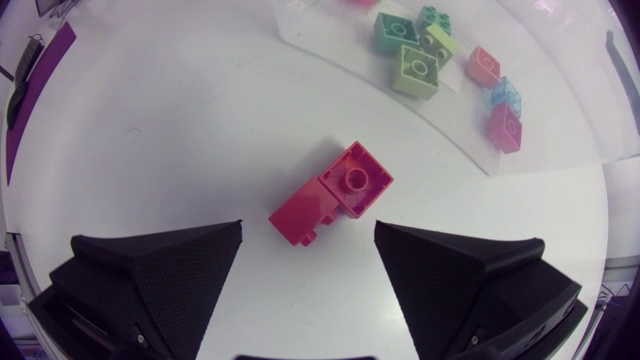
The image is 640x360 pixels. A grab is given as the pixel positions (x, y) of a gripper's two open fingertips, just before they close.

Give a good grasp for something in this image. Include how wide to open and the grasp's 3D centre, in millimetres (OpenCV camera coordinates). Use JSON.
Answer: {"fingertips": [[363, 39], [452, 74]], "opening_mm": 85, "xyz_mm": [85, -95, 162]}

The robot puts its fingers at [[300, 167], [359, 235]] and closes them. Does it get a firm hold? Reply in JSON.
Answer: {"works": true}

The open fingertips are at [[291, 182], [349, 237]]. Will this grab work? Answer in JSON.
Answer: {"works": true}

